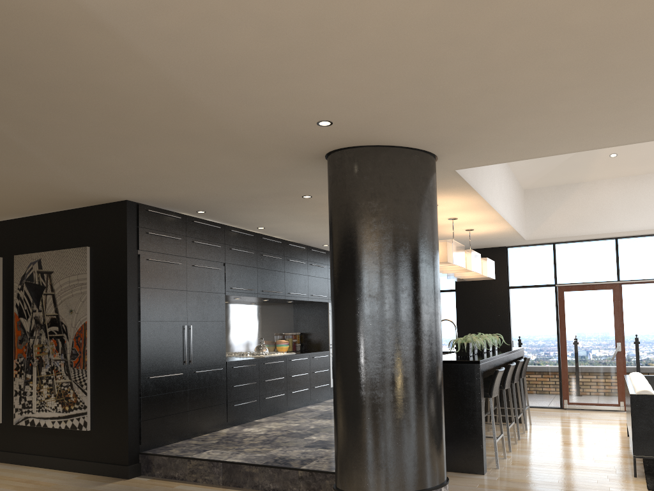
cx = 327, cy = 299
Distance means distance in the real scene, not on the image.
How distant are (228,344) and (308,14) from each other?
6157mm

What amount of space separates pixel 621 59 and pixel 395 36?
4.00 feet

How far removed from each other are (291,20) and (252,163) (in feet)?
6.92

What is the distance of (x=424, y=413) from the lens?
4129 millimetres

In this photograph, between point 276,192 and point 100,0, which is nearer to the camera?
point 100,0

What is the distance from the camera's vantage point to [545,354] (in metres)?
9.39

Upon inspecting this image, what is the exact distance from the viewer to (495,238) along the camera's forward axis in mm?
8704

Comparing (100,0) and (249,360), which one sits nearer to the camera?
(100,0)

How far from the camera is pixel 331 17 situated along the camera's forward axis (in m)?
2.41

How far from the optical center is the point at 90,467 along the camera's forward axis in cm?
568

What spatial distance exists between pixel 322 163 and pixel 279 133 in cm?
78

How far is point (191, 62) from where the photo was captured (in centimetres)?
279

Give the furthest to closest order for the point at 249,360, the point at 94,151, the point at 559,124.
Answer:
the point at 249,360
the point at 94,151
the point at 559,124

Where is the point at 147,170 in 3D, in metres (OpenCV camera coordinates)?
(-1.47, -1.06, 4.62)

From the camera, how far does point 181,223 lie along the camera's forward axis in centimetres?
629

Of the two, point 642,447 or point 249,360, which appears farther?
point 249,360

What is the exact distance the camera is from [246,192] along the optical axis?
214 inches

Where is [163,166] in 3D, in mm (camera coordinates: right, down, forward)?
(-1309, -1066, 4523)

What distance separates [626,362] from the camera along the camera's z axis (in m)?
10.5

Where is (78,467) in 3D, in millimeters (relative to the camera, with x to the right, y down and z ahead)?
(-2531, 1707, 5752)

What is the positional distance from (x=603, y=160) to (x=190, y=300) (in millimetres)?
6099

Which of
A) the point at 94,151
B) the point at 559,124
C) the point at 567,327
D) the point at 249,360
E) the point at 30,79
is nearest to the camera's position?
the point at 30,79

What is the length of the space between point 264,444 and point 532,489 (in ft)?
8.58
